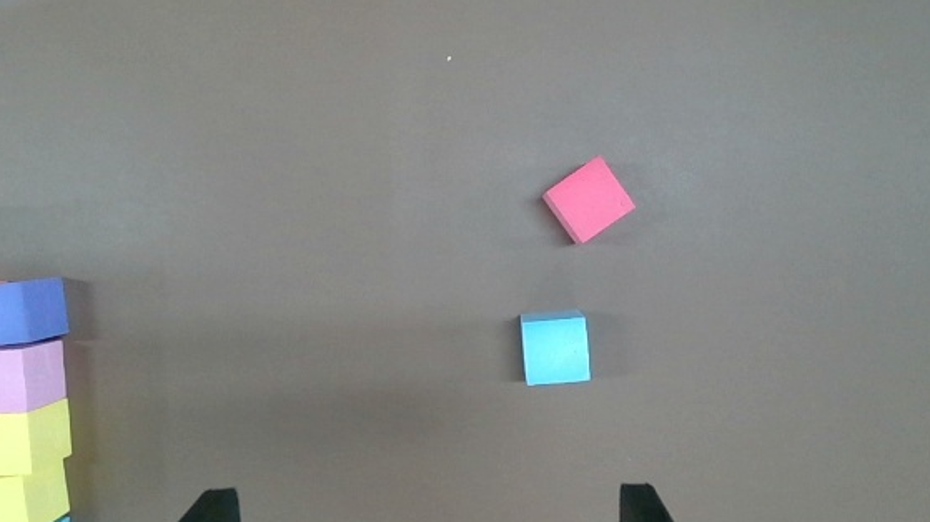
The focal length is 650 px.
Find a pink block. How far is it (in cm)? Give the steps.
Location: (589, 201)
Edge pixels: (560, 220), (617, 181)
Apparent size = √((617 − 560)² + (220 − 181)²) = 69 px
Real size ≈ 6.4 cm
Distance from the camera = focal length × real size ÷ apparent size = 650 × 6.4 ÷ 69 = 60.3 cm
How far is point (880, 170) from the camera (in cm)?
63.2
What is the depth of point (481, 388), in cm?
66.2
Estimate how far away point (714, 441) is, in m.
0.65
